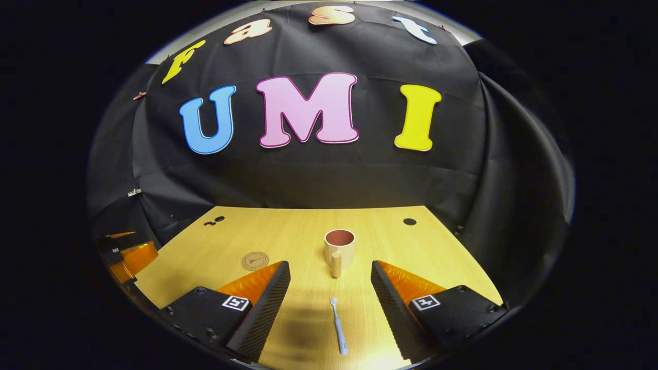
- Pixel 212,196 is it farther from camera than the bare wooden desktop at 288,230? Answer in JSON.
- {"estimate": true}
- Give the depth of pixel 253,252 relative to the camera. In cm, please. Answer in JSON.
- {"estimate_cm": 45.0}
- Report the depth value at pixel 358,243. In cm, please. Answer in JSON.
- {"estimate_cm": 48.8}
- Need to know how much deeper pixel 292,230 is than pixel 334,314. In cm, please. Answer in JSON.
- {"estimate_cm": 33.6}
